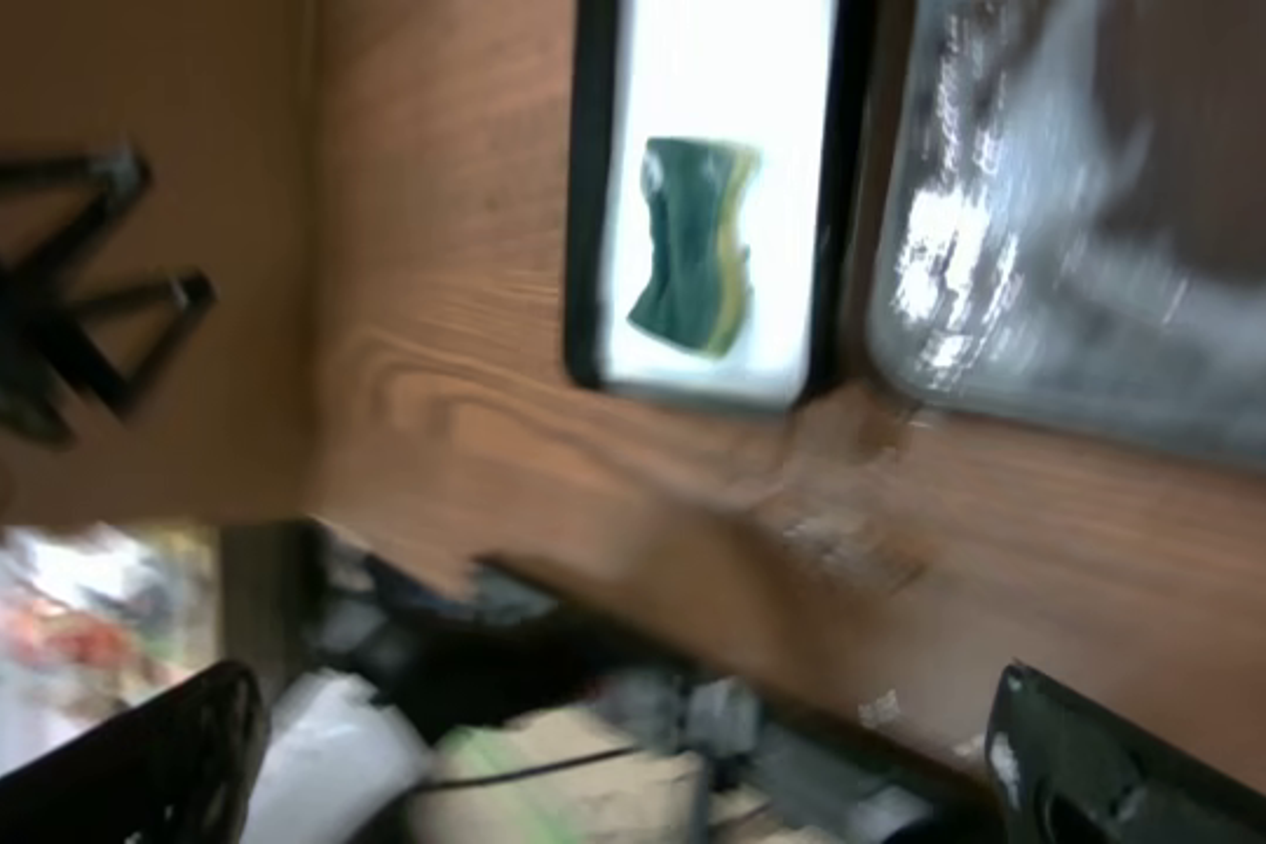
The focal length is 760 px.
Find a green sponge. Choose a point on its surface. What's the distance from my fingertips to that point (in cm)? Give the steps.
Where the fingertips would meet: pixel (624, 698), depth ≈ 9.5 cm
Green sponge: pixel (688, 312), depth ≈ 43.8 cm
Ahead = object depth - fingertip depth = 43.8 - 9.5 = 34.3 cm
Right of the fingertips ≈ 3.6 cm
Down from the fingertips ≈ -9.6 cm
Total distance = √(ahead² + right² + down²) = √(34.3² + 3.6² + (-9.6)²) = 35.8 cm
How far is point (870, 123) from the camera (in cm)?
35.3
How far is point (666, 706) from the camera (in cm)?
44.3
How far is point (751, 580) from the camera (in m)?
0.427
